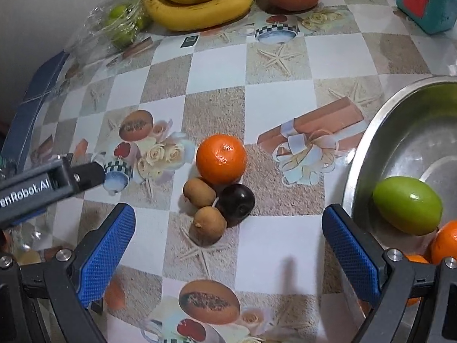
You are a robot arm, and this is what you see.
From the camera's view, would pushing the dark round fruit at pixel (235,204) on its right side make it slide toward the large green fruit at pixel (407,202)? no
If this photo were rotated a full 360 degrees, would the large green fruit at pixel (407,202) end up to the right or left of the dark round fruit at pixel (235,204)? right
